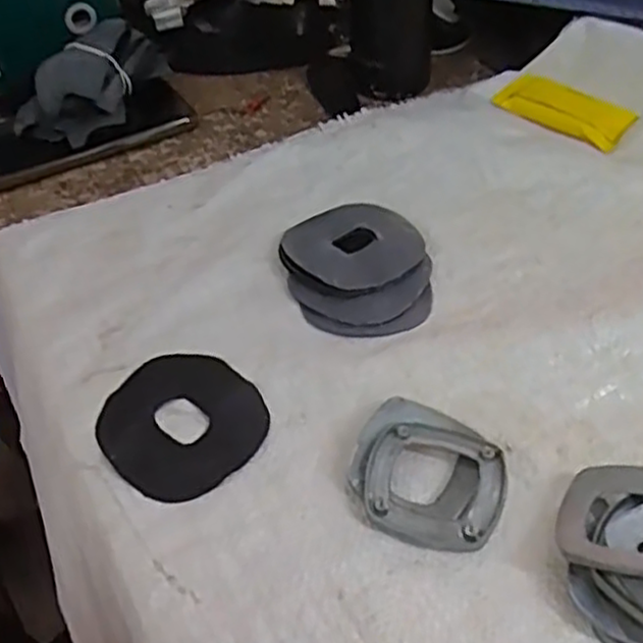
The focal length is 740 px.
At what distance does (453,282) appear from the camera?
0.446m

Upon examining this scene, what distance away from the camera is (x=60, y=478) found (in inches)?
14.36

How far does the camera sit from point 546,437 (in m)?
0.367

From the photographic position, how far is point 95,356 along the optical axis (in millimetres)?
404

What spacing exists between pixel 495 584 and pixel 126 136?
408 mm

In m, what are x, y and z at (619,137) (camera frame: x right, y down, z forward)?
(0.220, -0.136, 0.539)

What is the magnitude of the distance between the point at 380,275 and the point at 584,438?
0.145 metres

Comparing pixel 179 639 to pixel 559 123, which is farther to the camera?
pixel 559 123

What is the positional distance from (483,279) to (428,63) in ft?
0.825

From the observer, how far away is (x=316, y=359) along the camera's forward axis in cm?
40.7

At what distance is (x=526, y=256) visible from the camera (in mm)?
463

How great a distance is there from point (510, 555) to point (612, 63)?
1.380 ft

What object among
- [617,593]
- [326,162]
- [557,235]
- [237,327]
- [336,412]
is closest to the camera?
[617,593]

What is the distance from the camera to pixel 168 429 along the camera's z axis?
0.372 m

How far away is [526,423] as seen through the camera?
372mm

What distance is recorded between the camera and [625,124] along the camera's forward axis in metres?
0.543

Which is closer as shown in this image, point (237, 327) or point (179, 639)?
point (179, 639)

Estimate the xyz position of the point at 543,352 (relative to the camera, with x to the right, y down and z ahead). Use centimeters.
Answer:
(11.8, 1.6, 39.3)

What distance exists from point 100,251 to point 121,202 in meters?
0.049

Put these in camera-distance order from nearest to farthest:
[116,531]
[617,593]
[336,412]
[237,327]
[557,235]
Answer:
[617,593] < [116,531] < [336,412] < [237,327] < [557,235]

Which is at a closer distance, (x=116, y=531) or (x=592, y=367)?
(x=116, y=531)

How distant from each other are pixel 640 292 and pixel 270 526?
242mm

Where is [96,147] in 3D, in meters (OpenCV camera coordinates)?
(-0.165, -0.128, 0.536)
